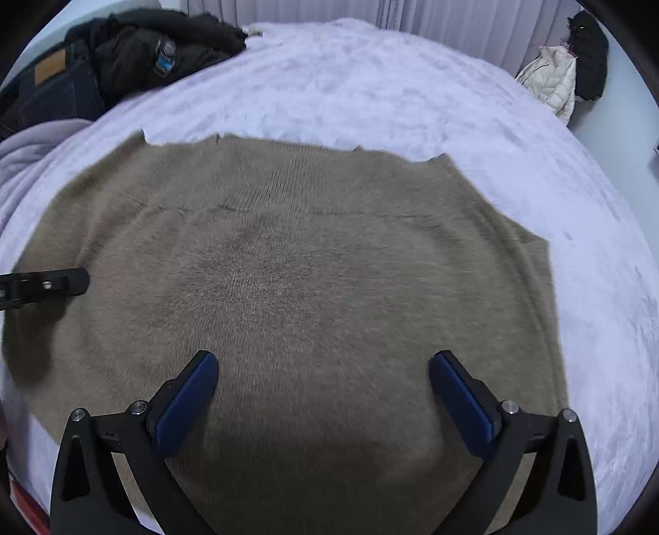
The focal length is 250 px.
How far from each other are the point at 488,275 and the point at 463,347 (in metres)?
0.05

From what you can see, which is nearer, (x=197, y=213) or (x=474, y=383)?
(x=474, y=383)

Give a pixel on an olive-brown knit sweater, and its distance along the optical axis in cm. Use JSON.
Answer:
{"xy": [321, 263], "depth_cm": 14.5}

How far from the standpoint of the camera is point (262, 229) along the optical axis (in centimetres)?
15.6

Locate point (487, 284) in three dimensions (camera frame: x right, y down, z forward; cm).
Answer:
(10.2, 0.2, 13.3)

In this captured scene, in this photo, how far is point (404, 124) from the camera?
0.23 metres

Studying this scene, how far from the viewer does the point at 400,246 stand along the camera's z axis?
0.490ft

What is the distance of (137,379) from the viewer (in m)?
0.10

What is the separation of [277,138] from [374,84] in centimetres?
21.7

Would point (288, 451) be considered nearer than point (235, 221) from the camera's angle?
Yes

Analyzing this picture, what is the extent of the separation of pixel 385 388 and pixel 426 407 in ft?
0.08

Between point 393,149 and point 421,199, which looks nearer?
point 421,199

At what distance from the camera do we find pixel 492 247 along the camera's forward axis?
0.484ft

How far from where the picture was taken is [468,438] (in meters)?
0.07

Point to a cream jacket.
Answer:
(552, 82)

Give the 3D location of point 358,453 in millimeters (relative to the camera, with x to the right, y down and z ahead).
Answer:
(16, 78, 94)

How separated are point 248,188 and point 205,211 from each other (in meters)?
0.04

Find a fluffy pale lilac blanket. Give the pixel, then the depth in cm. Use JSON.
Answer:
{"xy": [370, 82], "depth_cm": 29.2}

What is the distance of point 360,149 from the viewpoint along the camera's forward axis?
19.7cm

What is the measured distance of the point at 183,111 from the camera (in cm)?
25.1
